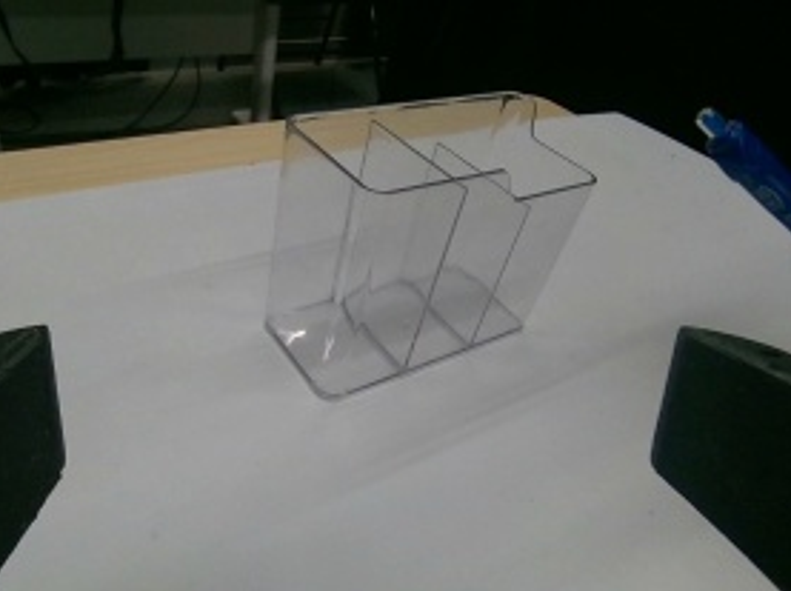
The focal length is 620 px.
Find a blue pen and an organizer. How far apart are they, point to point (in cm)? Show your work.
Blue pen: pixel (738, 152), depth ≈ 20.4 cm
Organizer: pixel (432, 201), depth ≈ 21.4 cm
Gap in the image plane ≈ 10.1 cm
Depth gap = 21.4 - 20.4 = 1.0 cm
Total distance = sqrt(gap in the image plane^2 + depth gap^2) = sqrt(10.1^2 + 1.0^2) = 10.1 cm
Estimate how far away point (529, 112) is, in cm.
28.8
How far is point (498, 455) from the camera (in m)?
0.26
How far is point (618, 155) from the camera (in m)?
0.51
